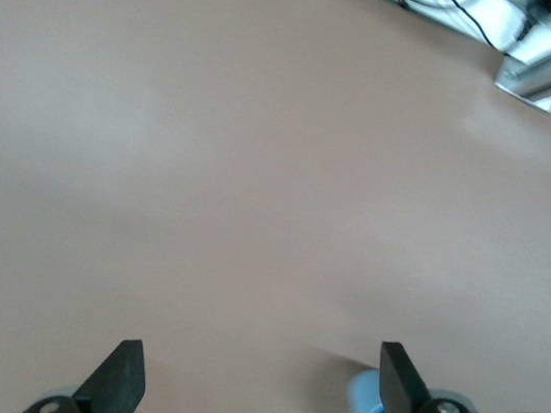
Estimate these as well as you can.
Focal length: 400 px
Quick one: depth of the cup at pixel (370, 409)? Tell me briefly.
Estimated at 39.5 cm.
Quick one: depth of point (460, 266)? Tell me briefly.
Estimated at 49.3 cm.
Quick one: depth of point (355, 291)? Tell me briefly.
Estimated at 49.0 cm.
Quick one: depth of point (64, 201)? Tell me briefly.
Estimated at 47.9 cm.
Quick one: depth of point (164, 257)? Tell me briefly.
Estimated at 48.3 cm.
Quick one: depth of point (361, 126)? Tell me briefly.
Estimated at 48.9 cm.
